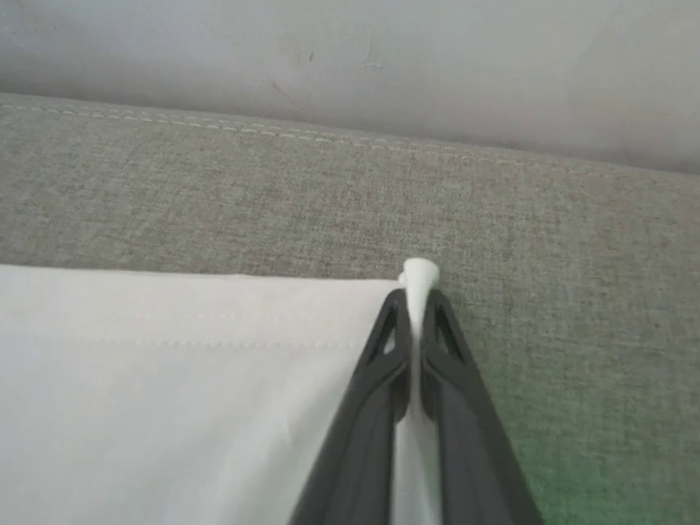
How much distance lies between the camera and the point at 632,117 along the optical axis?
6.92 inches

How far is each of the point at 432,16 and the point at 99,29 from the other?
156 mm

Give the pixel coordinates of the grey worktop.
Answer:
(673,300)

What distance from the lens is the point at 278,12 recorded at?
168 mm

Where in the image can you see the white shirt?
[99,389]

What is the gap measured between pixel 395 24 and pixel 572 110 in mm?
95

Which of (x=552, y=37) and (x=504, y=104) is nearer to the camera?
(x=552, y=37)

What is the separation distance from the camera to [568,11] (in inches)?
5.28

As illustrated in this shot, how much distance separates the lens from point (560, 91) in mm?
172

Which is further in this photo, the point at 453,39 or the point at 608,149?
the point at 608,149

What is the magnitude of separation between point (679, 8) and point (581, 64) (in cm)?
3.9

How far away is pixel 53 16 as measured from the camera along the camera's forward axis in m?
0.198

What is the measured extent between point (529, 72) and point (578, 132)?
52mm

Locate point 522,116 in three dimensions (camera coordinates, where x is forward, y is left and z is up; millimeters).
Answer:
(193, -87, 75)

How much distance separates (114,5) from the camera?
0.602 feet

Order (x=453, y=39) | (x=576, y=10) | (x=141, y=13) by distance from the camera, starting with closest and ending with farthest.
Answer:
(x=576, y=10) → (x=453, y=39) → (x=141, y=13)

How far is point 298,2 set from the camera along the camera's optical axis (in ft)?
0.526

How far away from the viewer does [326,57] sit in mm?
187

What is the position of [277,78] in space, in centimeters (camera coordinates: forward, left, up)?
(20.7, 3.6, 9.3)
